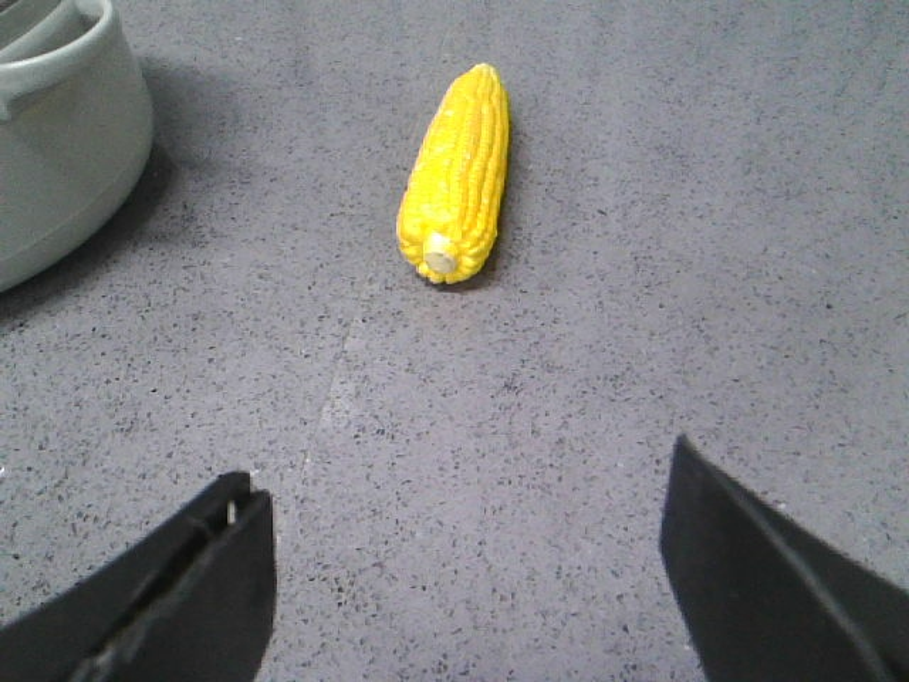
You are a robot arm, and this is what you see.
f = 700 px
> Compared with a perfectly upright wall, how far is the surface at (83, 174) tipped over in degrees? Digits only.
1
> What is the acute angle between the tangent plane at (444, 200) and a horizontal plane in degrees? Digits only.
8
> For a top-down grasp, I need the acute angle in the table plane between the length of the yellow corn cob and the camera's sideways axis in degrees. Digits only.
81
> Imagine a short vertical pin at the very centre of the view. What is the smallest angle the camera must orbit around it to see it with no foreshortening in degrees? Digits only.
52
